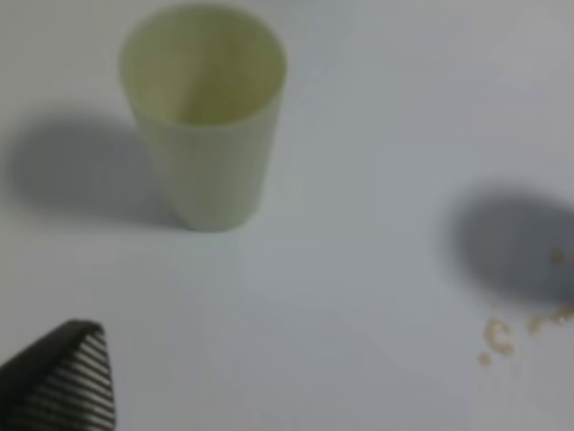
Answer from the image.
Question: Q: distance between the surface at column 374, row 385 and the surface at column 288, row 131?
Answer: 5.4 in

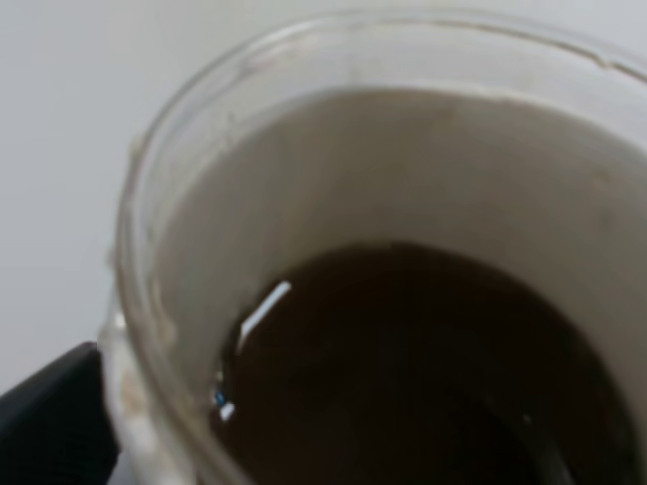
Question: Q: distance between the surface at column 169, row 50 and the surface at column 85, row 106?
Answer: 1.6 in

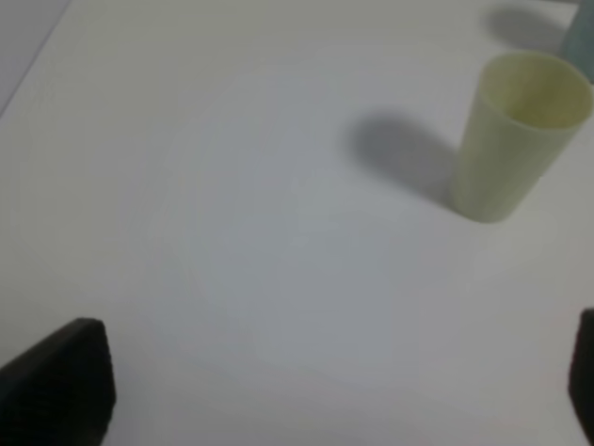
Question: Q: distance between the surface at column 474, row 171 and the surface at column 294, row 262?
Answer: 4.9 in

